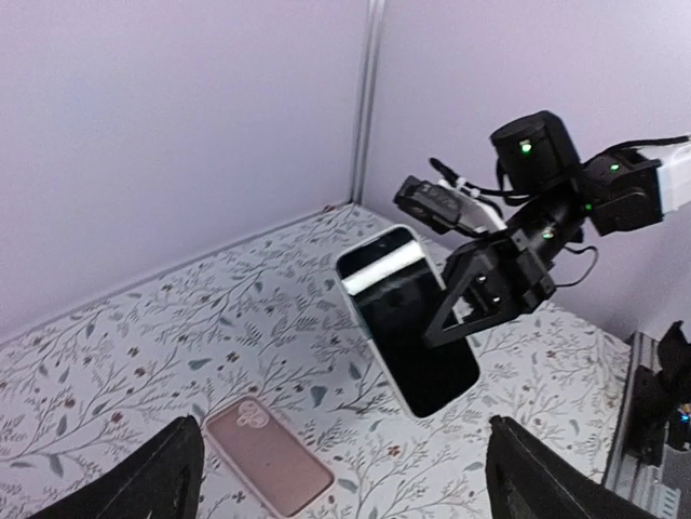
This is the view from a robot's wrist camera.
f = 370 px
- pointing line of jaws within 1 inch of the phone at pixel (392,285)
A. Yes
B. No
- B
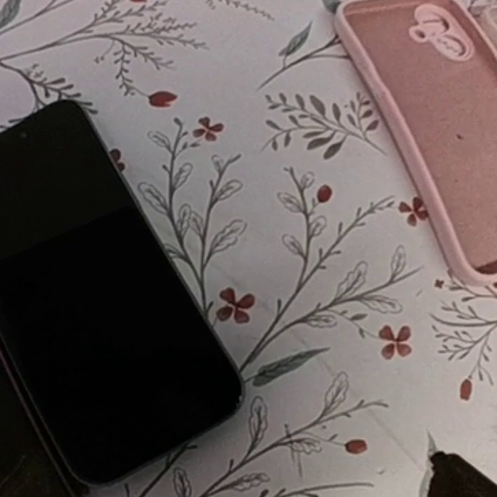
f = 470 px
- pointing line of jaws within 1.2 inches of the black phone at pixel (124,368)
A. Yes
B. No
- B
